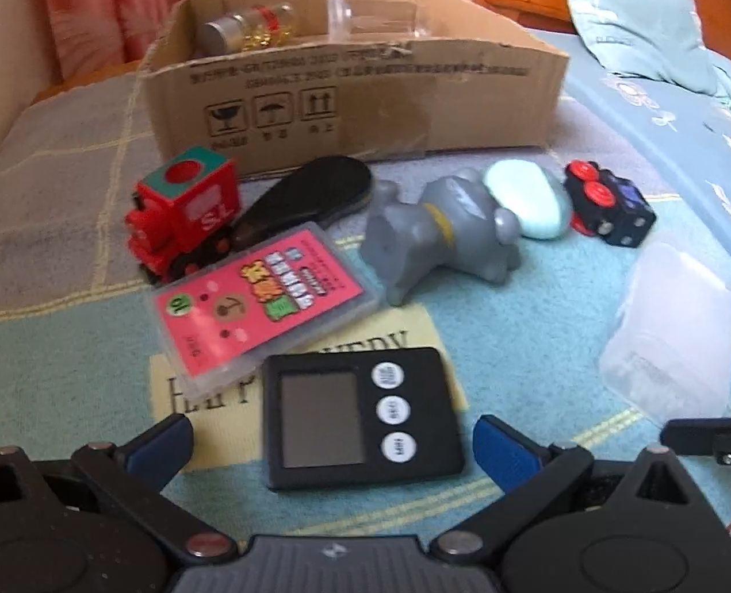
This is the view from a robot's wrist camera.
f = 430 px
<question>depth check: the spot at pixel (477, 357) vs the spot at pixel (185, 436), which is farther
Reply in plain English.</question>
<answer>The spot at pixel (477, 357) is the more distant one.</answer>
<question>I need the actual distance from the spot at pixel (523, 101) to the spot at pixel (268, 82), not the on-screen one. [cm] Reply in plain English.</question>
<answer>About 15.8 centimetres.</answer>
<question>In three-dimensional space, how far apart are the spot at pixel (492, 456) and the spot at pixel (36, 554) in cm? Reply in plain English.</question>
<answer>Close to 12.2 centimetres.</answer>
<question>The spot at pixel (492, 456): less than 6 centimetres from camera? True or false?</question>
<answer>False</answer>
